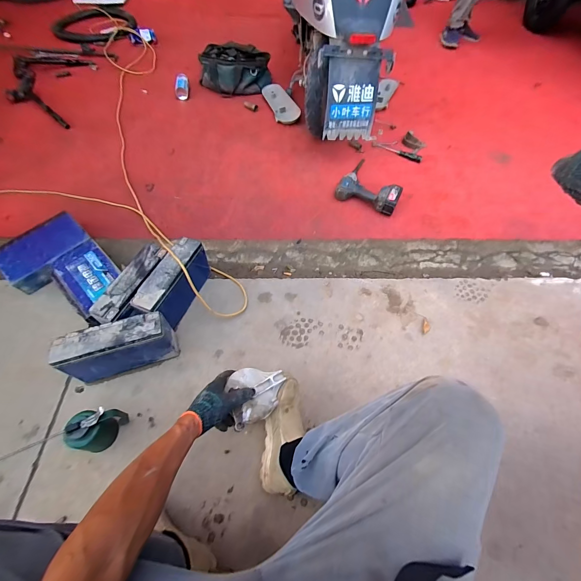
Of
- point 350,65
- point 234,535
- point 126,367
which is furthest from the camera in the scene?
point 350,65

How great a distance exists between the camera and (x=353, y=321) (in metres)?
1.013

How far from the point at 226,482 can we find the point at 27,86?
1.966m

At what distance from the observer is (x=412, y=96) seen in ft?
5.762

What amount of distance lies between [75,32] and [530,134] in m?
2.708

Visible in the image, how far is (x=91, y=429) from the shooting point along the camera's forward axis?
749mm

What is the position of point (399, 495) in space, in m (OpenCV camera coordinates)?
(0.143, 0.269, 0.389)

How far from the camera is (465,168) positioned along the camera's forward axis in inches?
55.25

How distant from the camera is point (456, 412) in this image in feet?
1.296

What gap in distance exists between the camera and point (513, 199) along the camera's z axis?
131.7cm

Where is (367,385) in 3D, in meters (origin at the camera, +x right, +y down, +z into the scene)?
(0.236, 0.292, 0.912)

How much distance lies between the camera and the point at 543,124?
1.693 m

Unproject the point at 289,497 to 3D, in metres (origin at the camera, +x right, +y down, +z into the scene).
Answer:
(-0.002, 0.529, 0.757)

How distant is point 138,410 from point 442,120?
1.975 meters

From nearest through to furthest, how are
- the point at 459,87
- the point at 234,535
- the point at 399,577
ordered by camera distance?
the point at 399,577, the point at 234,535, the point at 459,87

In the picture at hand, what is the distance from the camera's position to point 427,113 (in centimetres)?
164.5

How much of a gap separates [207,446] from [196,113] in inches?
60.66

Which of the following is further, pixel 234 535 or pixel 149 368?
pixel 149 368

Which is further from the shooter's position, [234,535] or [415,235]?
[415,235]

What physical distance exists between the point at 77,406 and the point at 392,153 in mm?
1575

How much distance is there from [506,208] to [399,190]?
50.5 cm

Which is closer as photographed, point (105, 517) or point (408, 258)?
point (105, 517)

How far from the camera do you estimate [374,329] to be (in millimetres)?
1003
